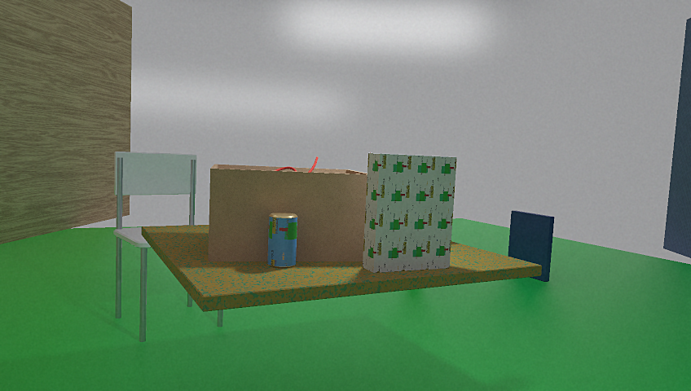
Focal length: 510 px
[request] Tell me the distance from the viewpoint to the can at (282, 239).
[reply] 1.17 m
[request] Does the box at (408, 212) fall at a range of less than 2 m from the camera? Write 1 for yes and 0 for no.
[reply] 1
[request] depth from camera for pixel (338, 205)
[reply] 1.27 m
